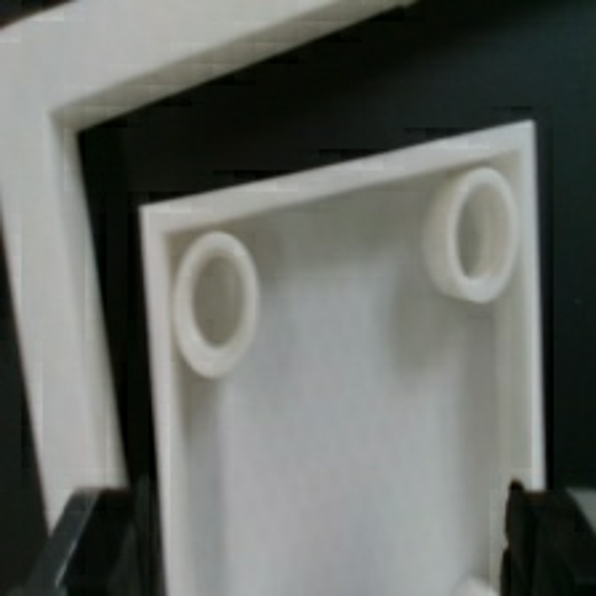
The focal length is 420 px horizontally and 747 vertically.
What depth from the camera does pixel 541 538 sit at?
73 mm

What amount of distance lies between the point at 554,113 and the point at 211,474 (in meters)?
0.201

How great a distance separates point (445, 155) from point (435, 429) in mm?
78

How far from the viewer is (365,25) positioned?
203 millimetres

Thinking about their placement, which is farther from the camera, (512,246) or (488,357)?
(488,357)

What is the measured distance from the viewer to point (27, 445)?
184mm

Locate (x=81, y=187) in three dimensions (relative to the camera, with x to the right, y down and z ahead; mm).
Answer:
(-97, -26, 185)

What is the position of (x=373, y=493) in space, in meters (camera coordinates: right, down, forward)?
(0.035, 0.056, 0.208)

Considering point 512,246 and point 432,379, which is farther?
point 432,379

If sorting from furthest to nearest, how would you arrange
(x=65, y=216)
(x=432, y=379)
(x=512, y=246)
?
(x=432, y=379), (x=512, y=246), (x=65, y=216)

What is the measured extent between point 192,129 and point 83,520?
136 mm

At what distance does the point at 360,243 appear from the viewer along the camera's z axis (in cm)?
20.3

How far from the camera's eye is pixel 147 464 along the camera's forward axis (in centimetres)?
19.3

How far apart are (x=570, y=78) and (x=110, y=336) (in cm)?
24.0

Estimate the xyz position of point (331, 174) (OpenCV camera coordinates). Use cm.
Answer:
(1.2, -2.8, 17.5)

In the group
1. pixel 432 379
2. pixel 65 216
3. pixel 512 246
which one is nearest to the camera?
pixel 65 216

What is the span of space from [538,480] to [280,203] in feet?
0.454

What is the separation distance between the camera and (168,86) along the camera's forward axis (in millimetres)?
181

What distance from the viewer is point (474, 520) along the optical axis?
21.6 cm

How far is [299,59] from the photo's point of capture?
0.651ft

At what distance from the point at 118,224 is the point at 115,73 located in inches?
1.66

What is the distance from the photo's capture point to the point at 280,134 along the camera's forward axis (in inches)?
7.80

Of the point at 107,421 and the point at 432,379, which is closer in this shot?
the point at 107,421
